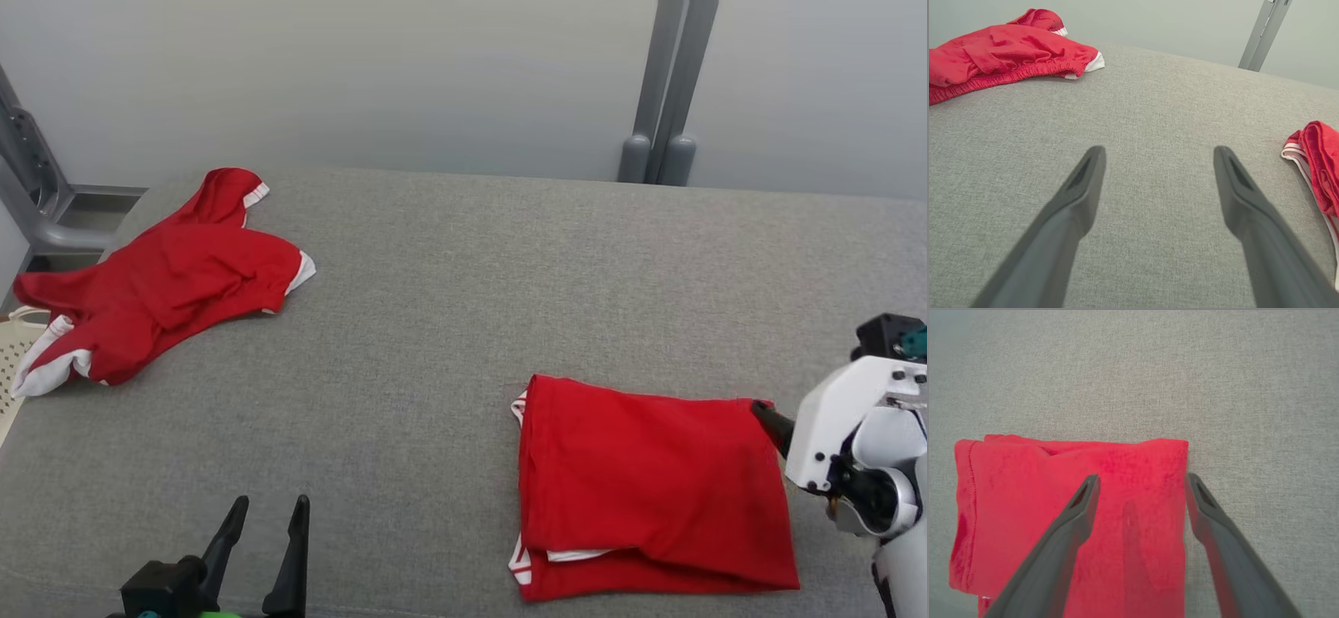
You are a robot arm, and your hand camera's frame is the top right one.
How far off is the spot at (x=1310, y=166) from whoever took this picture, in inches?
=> 9.9
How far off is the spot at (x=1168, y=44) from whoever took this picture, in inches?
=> 30.7
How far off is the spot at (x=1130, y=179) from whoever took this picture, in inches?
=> 9.3
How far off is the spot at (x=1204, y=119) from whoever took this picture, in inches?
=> 12.6
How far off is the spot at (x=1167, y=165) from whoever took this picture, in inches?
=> 10.1
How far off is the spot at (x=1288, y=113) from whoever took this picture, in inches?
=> 14.4
